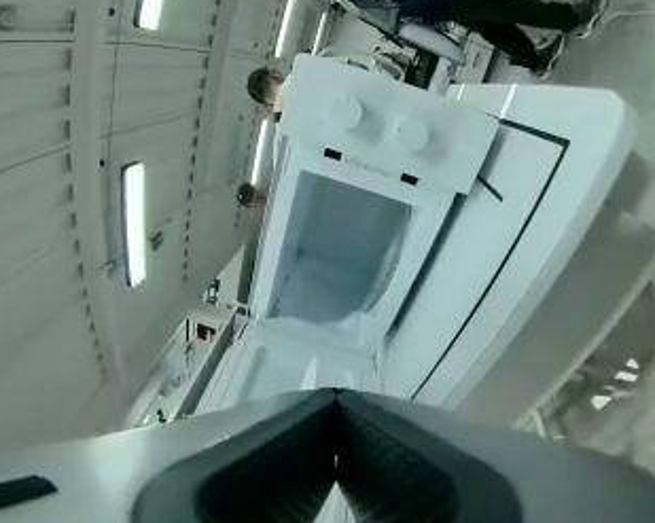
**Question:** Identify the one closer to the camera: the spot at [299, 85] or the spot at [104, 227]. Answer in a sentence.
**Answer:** When the spot at [299, 85] and the spot at [104, 227] are compared by distance to the camera, the closer is the spot at [299, 85].

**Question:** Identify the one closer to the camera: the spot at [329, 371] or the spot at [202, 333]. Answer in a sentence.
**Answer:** When the spot at [329, 371] and the spot at [202, 333] are compared by distance to the camera, the closer is the spot at [329, 371].

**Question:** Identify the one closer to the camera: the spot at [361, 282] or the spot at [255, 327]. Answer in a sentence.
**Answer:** When the spot at [361, 282] and the spot at [255, 327] are compared by distance to the camera, the closer is the spot at [255, 327].

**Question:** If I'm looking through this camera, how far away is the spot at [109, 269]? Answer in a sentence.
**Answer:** The camera sees the spot at [109, 269] at a depth of 99 inches.

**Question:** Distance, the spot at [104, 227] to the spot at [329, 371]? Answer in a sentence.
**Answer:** The direct distance between the spot at [104, 227] and the spot at [329, 371] works out to 106 inches.

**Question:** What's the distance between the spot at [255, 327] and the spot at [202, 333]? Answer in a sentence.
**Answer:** The real-world distance between the spot at [255, 327] and the spot at [202, 333] is approximately 158 inches.

